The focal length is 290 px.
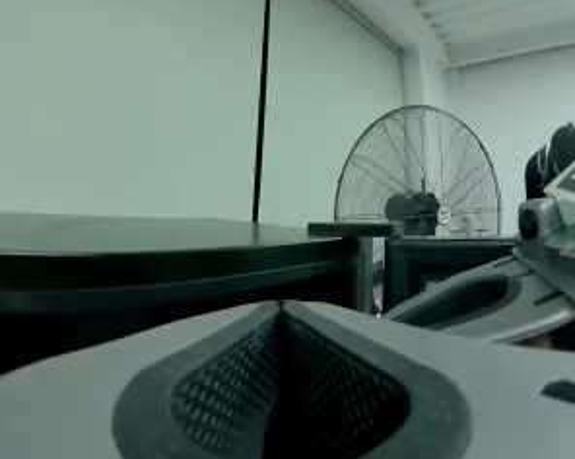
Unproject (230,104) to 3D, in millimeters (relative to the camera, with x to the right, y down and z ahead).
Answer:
(-265, -567, 1237)

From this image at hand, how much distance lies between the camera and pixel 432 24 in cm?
226.4

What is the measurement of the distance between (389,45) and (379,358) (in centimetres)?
286.6

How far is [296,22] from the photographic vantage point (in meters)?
1.441

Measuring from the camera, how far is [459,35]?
7.900 feet

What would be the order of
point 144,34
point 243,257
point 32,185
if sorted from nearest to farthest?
point 243,257, point 32,185, point 144,34

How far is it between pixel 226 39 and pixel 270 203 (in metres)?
0.829

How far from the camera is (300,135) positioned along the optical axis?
154.2 cm

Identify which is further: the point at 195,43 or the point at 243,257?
the point at 195,43

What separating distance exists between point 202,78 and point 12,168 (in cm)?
81.5

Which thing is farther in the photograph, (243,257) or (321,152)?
(321,152)

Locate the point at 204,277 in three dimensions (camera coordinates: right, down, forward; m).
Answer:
(-0.056, 0.034, 0.200)

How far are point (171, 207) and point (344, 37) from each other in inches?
65.80

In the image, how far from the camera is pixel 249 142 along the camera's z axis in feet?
4.389

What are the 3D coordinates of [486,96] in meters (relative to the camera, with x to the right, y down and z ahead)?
(2.204, -1.359, 2.626)

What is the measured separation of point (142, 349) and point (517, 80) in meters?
3.738

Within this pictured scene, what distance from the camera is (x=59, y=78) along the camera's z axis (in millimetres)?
753

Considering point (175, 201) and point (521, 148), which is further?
point (521, 148)

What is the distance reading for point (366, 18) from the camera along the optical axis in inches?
74.62

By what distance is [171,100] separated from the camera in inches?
41.22

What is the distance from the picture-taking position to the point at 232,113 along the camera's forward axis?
124.9 cm

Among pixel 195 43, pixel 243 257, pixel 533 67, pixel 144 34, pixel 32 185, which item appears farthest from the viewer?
pixel 533 67

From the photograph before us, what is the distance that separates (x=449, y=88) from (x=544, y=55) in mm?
1130
